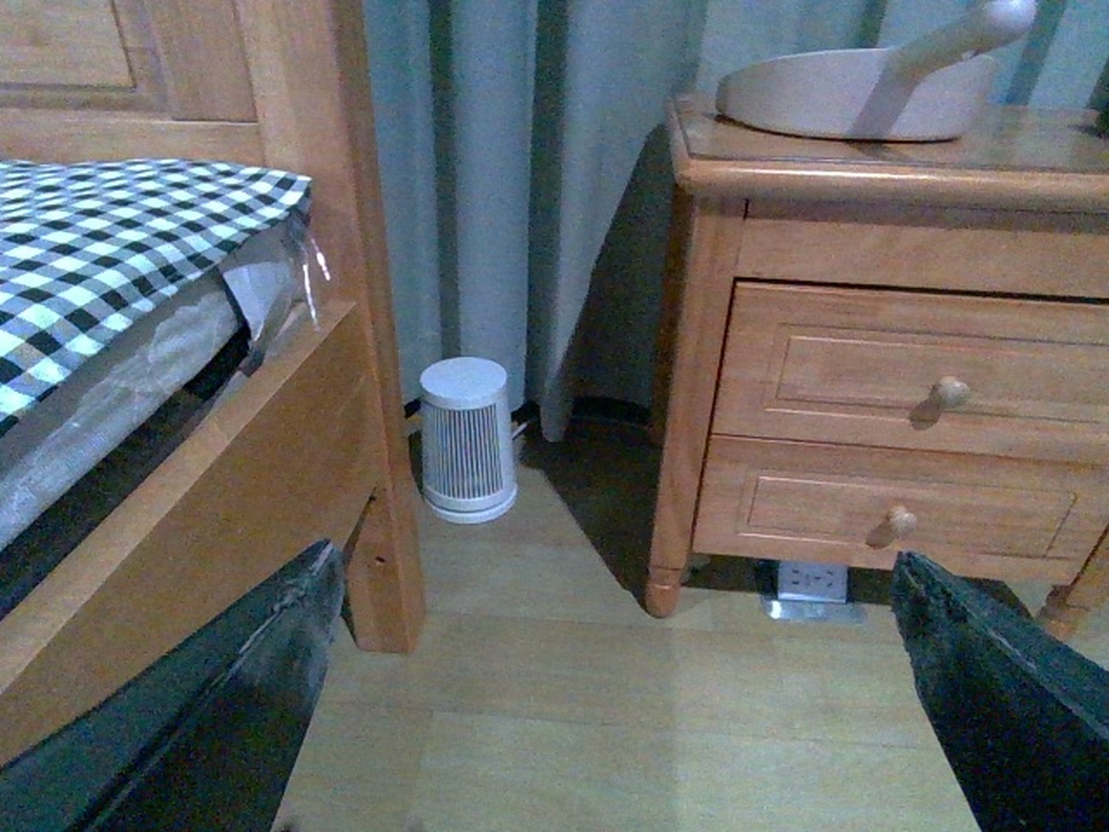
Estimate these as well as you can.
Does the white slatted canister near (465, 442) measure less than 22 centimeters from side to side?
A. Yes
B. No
A. Yes
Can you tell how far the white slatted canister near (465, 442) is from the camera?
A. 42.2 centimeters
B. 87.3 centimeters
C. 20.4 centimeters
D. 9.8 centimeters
B. 87.3 centimeters
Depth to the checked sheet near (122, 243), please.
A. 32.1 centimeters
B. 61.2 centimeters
A. 32.1 centimeters
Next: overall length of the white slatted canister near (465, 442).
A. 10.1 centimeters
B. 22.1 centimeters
B. 22.1 centimeters
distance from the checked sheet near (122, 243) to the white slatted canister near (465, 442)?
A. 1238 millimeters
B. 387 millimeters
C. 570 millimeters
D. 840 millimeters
C. 570 millimeters
